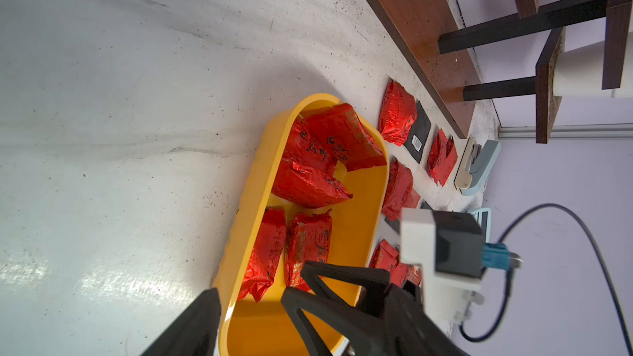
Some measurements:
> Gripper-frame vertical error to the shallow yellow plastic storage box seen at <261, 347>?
It's 16.0 cm down.
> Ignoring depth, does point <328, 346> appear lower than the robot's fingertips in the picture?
Yes.
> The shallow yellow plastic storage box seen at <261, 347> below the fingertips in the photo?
Yes.
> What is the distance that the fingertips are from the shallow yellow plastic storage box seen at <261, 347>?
I'd put it at 18.0 cm.
